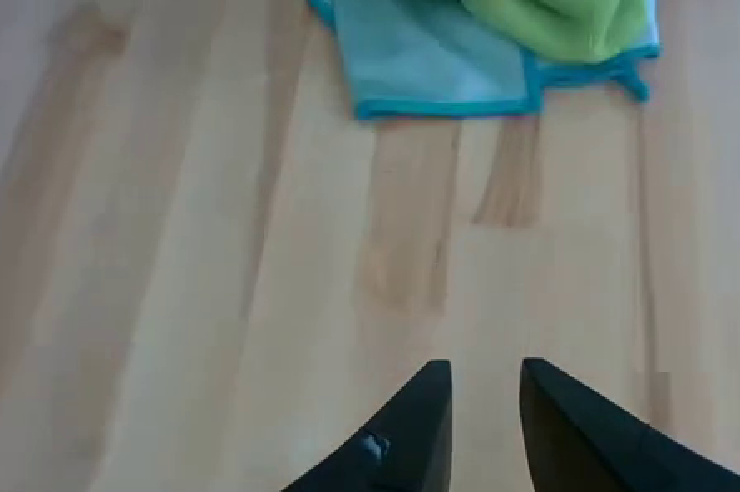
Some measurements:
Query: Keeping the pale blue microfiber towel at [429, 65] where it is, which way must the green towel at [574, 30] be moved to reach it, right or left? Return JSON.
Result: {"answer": "left"}
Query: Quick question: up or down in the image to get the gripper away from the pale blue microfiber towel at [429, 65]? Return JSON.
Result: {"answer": "down"}
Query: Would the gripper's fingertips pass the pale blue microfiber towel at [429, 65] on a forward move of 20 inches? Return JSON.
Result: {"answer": true}
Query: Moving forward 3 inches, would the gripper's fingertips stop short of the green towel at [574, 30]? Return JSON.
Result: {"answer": true}
